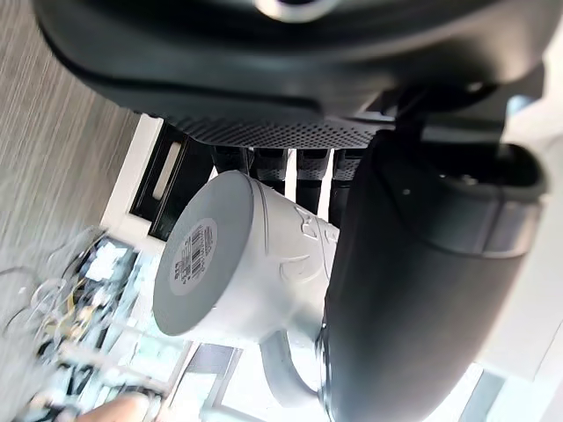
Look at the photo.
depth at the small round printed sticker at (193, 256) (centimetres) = 10
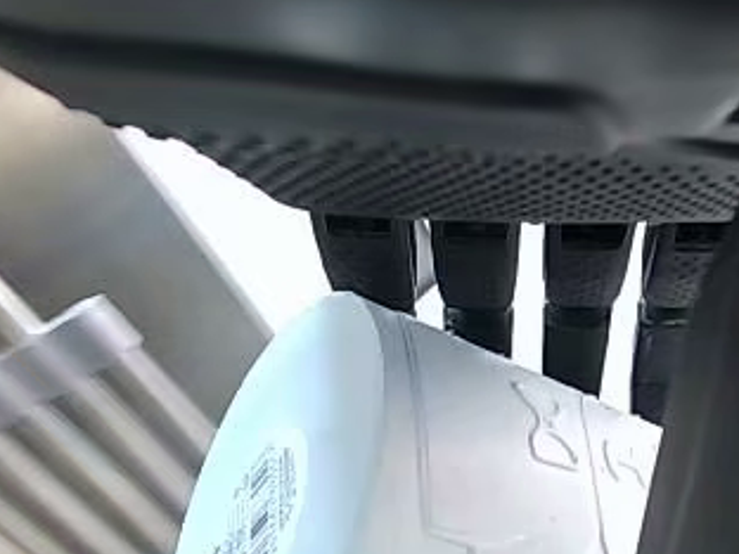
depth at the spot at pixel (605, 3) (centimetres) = 5
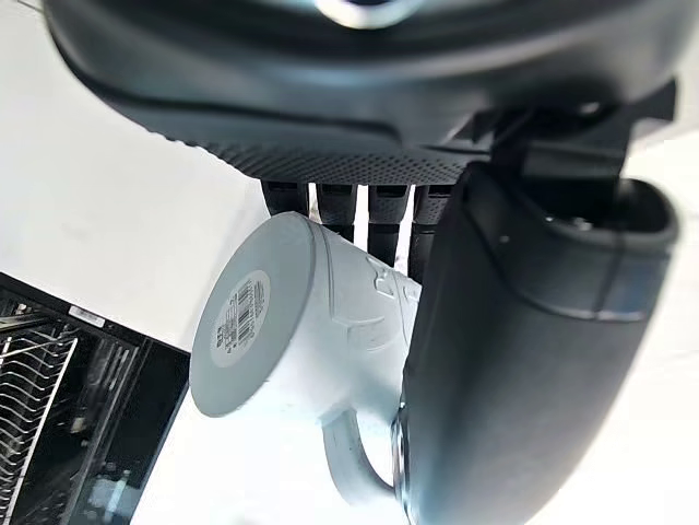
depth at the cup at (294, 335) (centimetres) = 8
